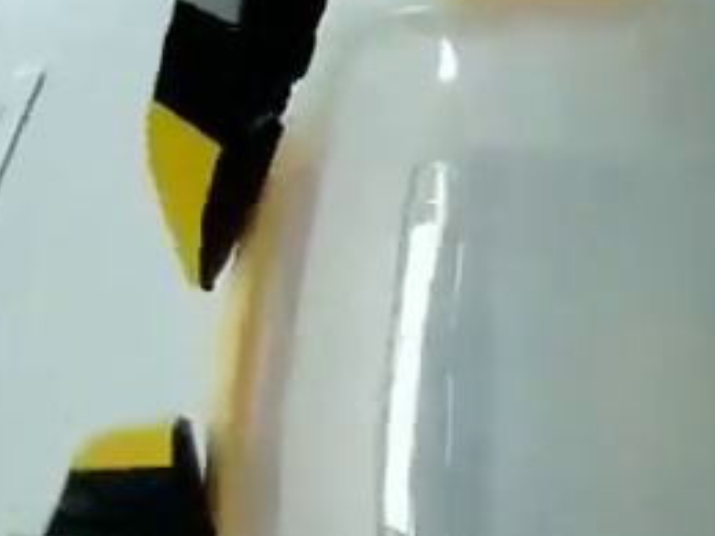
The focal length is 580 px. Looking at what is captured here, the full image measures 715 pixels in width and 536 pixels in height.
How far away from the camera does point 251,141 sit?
0.114 metres

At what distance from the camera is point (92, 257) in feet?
0.888

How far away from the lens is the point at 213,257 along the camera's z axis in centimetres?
13.1

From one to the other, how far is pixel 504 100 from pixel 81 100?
267mm

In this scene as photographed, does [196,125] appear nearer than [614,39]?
Yes

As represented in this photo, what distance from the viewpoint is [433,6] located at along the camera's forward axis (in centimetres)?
24.1

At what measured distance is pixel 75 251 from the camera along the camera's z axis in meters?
0.278

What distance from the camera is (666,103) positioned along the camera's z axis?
18.6 centimetres

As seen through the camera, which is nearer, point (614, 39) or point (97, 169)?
point (614, 39)

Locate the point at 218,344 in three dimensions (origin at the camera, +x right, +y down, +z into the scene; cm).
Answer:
(-5.7, 3.2, 22.9)

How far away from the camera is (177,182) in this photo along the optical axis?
0.117m

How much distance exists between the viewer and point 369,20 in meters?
0.253

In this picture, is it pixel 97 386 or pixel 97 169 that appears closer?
pixel 97 386

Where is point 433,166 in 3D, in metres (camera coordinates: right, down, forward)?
(0.028, -0.038, 0.211)

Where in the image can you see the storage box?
(559, 408)

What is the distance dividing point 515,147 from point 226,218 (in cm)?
12.3

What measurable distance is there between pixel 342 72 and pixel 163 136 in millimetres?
149

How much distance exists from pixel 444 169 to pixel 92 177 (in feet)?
0.655
